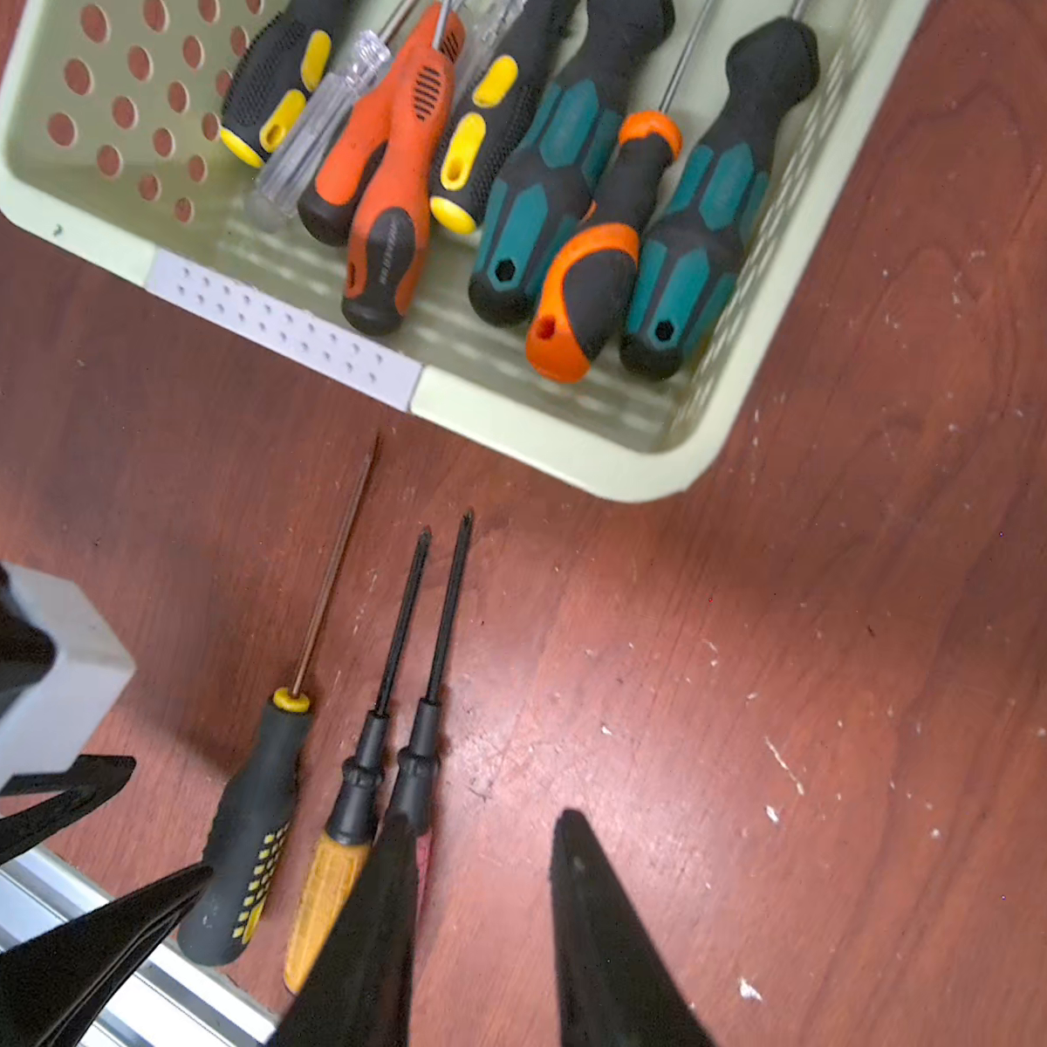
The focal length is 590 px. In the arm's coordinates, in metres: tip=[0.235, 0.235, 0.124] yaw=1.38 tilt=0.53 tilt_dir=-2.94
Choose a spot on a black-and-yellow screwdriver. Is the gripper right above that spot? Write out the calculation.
Black-and-yellow screwdriver: pixel (258, 801)
Where the gripper would land: (571, 679)
Offset right in the image ≈ -0.111 m
Offset up in the image ≈ -0.043 m
Image right, in the arm's axes = (cos(yaw), sin(yaw)) = (cos(1.38), sin(1.38)) = (0.190, 0.982)
Image up, in the arm's axes = (-sin(yaw), cos(yaw)) = (-0.982, 0.190)
Move = offset right * image right + offset up * image up = -0.111 * (0.190, 0.982) + (-0.043) * (-0.982, 0.190) = (0.021, -0.117) m
Target = tip + move = (0.235, 0.235) + (0.021, -0.117) = (0.256, 0.118) m
Length of the move = sqrt(0.021^2 + (-0.117)^2) = 0.119 m
Lined up (within 0.02 m)? 0.119 >= 0.02, so no
